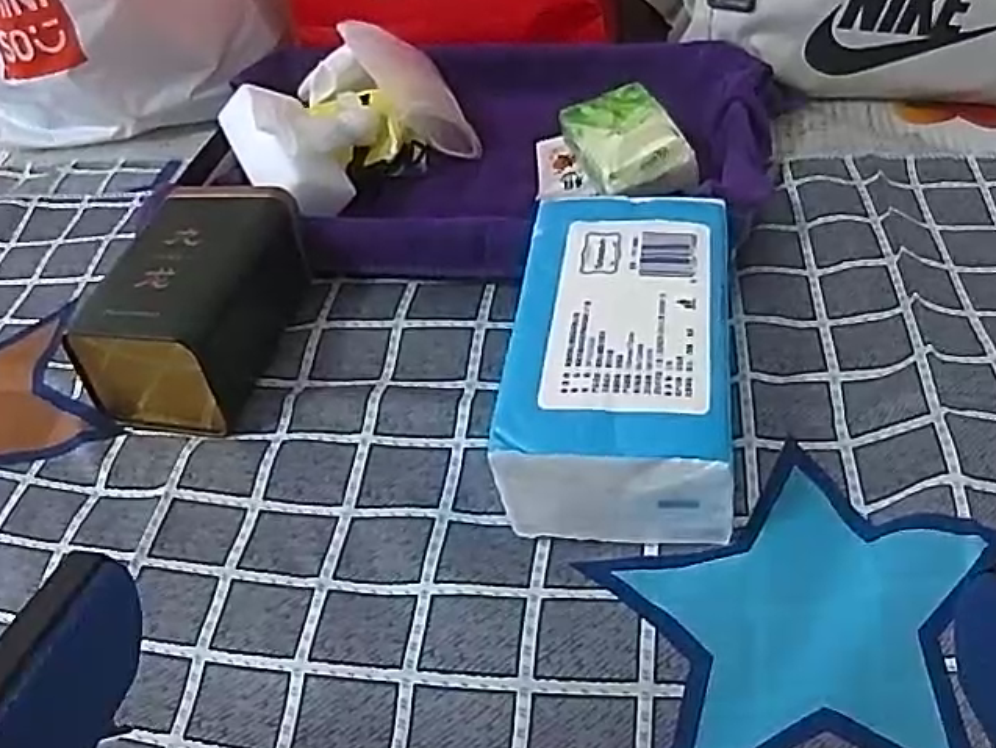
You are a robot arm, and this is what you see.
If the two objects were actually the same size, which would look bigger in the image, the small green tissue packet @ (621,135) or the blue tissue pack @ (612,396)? the blue tissue pack
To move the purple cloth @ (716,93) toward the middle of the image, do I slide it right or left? left
